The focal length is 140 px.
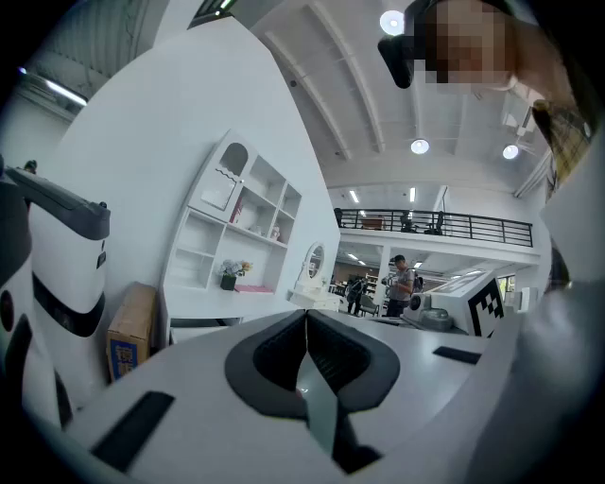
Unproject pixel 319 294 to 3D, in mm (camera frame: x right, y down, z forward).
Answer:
(238, 804, 2070)

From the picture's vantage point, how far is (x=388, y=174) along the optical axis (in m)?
4.651

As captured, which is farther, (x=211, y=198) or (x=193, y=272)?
(x=193, y=272)

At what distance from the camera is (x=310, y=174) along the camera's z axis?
2.069 m

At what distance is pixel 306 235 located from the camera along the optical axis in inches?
83.49

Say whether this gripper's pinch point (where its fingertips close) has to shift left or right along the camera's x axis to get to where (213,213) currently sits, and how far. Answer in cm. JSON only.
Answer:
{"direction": "left", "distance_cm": 60.3}

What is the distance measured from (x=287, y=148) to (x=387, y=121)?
4.842 meters

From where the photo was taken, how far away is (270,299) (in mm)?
1207

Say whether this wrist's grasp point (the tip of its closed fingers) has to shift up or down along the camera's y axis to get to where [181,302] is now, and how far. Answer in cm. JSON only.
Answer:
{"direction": "down", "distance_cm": 25.6}

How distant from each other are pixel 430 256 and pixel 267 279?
546.1 cm

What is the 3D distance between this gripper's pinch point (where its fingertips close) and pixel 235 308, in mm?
847

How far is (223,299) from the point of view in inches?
33.08

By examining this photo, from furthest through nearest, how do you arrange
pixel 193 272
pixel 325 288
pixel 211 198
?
pixel 325 288 > pixel 193 272 > pixel 211 198

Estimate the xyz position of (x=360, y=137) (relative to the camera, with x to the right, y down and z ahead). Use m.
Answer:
(2.235, -4.052, 4.634)

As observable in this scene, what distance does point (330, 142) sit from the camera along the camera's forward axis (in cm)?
512.4

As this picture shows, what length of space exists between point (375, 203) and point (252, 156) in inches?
263.09

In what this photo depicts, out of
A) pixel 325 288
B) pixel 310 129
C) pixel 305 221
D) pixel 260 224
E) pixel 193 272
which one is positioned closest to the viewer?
pixel 193 272

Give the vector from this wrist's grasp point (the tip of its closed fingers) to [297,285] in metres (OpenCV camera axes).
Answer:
(-0.095, 0.597, 1.907)

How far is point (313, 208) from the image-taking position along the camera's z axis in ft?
7.221

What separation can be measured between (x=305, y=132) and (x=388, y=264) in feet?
13.188

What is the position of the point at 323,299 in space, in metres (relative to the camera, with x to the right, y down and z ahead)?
(0.277, 0.787, 1.844)

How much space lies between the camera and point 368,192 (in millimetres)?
5935

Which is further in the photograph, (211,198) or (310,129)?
(310,129)

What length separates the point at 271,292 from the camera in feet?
4.563

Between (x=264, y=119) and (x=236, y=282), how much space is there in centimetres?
176.7

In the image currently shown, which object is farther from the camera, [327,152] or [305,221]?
[327,152]

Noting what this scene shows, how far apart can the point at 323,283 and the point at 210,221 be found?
2213mm
